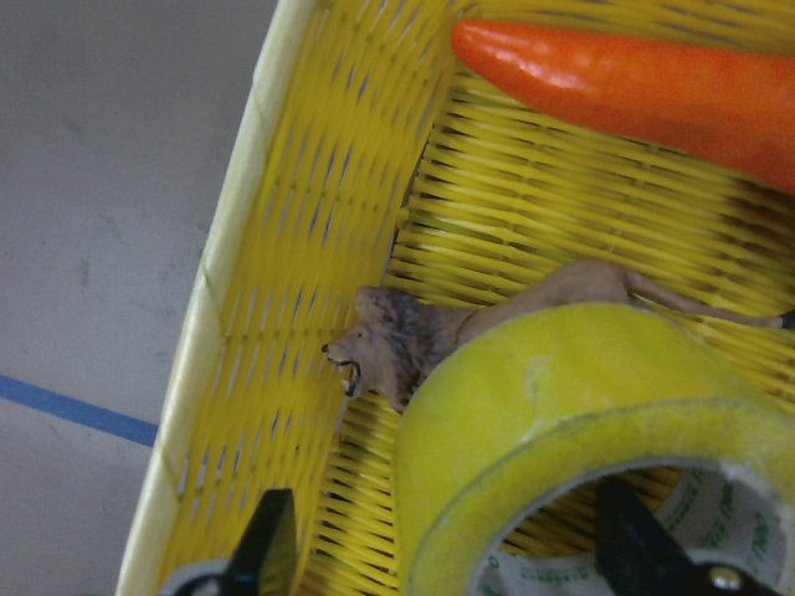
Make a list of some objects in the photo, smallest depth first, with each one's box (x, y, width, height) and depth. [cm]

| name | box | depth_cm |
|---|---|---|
| yellow tape roll | [395, 304, 400, 292] | 12.5 |
| orange carrot | [452, 20, 343, 174] | 14.9 |
| brown lion figurine | [322, 260, 473, 152] | 16.9 |
| yellow woven basket | [117, 0, 678, 596] | 17.5 |

